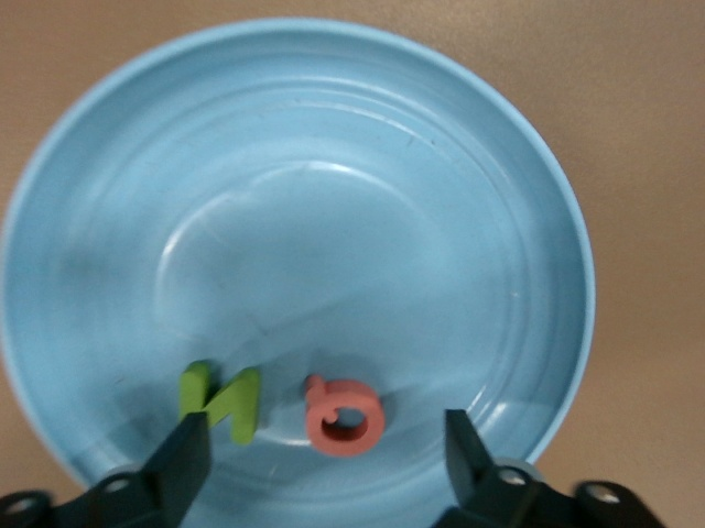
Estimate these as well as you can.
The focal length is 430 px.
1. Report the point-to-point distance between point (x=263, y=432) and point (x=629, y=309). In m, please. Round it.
Around 0.16 meters.
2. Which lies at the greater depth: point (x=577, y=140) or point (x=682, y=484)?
Farther: point (x=682, y=484)
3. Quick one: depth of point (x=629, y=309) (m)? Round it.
The depth is 0.17 meters.
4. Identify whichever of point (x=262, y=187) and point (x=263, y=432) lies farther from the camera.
That would be point (x=263, y=432).
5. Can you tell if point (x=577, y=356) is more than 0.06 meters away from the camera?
yep
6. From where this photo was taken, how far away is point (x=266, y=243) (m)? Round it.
0.15 meters or so.
